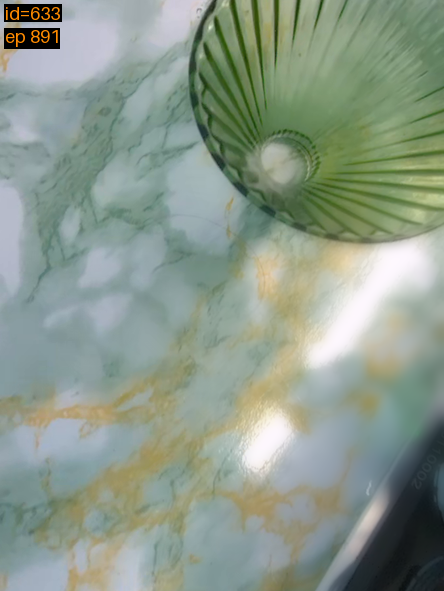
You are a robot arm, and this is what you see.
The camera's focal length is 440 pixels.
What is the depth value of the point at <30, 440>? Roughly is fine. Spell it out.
nineteen centimetres
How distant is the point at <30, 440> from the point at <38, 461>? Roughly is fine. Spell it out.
one centimetre
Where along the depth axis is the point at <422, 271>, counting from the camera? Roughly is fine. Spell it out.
twenty-one centimetres
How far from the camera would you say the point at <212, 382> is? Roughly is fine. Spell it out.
twenty centimetres
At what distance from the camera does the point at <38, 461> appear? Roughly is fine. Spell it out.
nineteen centimetres
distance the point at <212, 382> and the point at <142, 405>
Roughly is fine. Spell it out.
three centimetres
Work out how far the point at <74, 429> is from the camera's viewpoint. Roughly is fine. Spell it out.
nineteen centimetres
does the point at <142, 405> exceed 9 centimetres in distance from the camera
yep
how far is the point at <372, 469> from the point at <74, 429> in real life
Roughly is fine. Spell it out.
twelve centimetres
